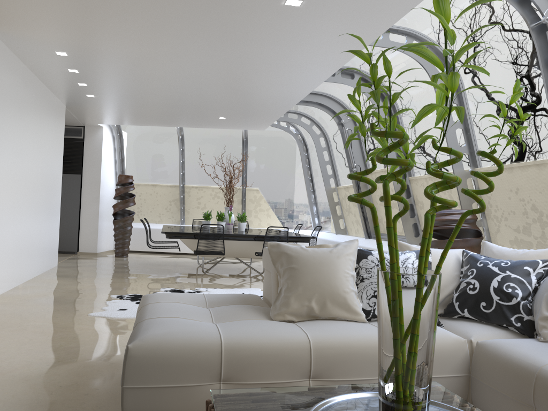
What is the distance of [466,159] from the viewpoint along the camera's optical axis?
573 centimetres

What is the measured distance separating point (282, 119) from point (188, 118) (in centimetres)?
192

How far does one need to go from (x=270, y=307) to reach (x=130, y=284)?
395 centimetres

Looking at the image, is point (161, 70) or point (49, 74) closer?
point (161, 70)

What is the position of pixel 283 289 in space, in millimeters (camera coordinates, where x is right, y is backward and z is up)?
(61, -2913, -517)

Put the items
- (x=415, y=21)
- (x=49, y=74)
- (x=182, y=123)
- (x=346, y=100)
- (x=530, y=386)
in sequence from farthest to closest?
(x=182, y=123)
(x=346, y=100)
(x=49, y=74)
(x=415, y=21)
(x=530, y=386)

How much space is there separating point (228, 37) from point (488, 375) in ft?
12.8

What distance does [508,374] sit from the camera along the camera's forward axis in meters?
2.34

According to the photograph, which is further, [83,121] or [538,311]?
[83,121]

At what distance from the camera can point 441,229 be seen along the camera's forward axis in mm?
5058

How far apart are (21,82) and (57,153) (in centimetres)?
230

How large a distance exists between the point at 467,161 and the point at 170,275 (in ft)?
16.1

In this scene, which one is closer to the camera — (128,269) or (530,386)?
(530,386)

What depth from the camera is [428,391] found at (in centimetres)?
147

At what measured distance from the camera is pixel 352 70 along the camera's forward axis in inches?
270

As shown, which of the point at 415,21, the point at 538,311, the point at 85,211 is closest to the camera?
the point at 538,311

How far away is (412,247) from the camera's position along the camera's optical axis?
330 centimetres

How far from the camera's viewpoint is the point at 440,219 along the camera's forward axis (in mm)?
4638

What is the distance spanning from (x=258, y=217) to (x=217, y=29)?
7.58m

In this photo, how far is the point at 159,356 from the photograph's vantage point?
2.26 m

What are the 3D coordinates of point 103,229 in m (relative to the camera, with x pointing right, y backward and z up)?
(-3.95, -10.99, -0.56)

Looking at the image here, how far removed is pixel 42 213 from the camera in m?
7.37

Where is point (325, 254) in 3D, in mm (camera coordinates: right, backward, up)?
(323, -2971, -307)
